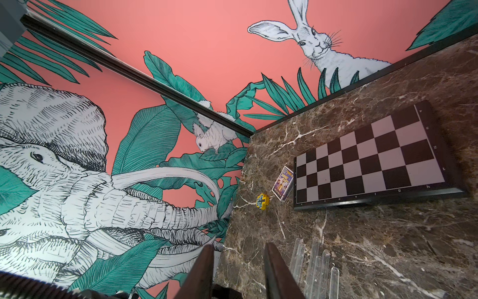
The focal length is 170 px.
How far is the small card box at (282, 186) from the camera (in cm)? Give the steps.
Actual span ≈ 9.0 cm
Opposite edges: (277, 197), (292, 170)
Apparent span = √((292 - 277)² + (197 - 170)²) = 31 px
Distance = focal length × actual span / apparent span = 170 × 9.0 / 31 = 49.4 cm
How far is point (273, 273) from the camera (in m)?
0.068
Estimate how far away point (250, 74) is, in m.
0.554
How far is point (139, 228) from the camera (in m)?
0.656
